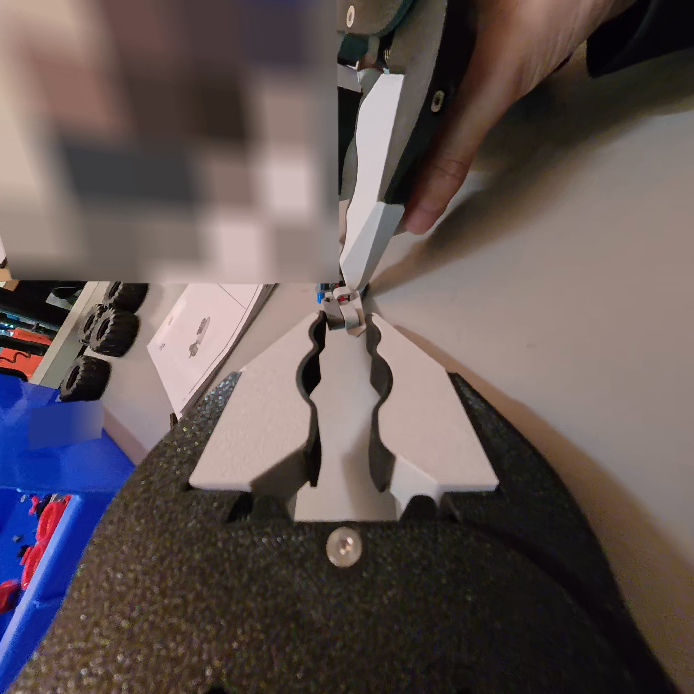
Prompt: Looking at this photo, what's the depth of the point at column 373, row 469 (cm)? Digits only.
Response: 9

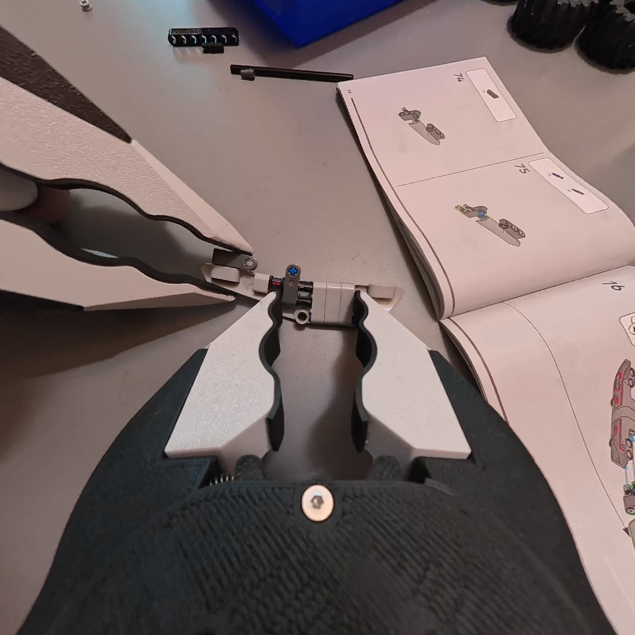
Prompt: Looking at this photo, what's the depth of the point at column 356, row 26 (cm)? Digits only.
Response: 23

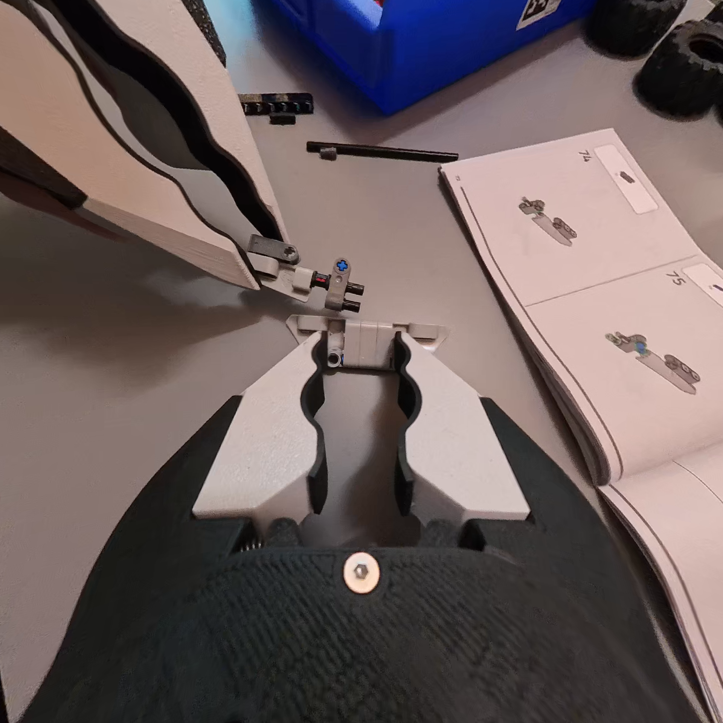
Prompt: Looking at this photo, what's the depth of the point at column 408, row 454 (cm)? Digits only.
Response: 7

